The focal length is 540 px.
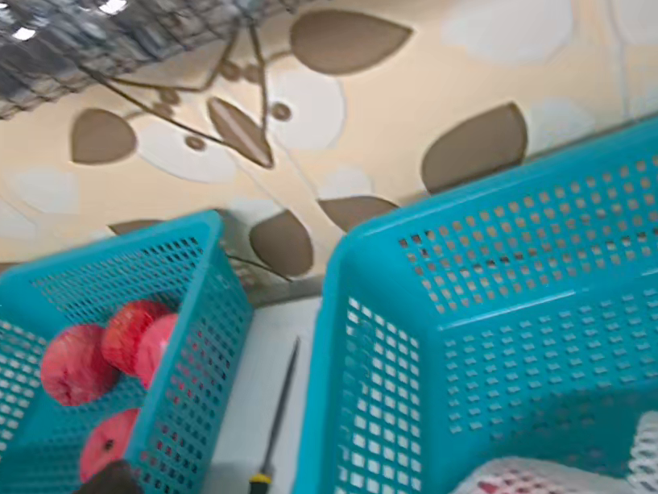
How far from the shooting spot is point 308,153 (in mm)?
446

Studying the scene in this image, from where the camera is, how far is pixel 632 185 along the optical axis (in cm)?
32.5

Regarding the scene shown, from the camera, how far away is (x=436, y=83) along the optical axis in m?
0.37

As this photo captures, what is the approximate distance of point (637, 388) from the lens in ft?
1.09

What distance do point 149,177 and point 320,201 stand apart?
15.7cm

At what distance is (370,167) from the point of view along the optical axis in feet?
1.46

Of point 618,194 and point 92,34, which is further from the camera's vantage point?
point 618,194

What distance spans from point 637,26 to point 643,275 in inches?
6.37

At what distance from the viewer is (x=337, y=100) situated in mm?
395

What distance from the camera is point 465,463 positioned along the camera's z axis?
1.217 ft

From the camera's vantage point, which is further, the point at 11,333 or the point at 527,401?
the point at 11,333

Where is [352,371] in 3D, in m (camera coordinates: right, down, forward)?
(0.019, 0.073, 0.364)

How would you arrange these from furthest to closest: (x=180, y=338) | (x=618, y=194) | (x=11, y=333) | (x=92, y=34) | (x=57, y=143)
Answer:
(x=11, y=333) > (x=57, y=143) > (x=180, y=338) > (x=618, y=194) > (x=92, y=34)

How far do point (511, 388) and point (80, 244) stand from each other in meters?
0.47

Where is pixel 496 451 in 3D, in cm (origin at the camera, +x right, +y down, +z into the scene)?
(11.4, 12.5, 36.4)

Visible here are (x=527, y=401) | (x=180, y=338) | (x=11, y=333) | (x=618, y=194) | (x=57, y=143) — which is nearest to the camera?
(x=618, y=194)

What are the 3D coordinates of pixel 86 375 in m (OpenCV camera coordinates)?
(-0.239, 0.116, 0.605)

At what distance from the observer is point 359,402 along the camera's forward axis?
359 millimetres

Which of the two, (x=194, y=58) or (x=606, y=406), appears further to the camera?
(x=194, y=58)

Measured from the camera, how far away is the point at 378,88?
0.38 metres

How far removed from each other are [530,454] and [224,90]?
32.0 cm

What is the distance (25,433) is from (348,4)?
23.28 inches

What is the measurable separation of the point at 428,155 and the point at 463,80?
74mm
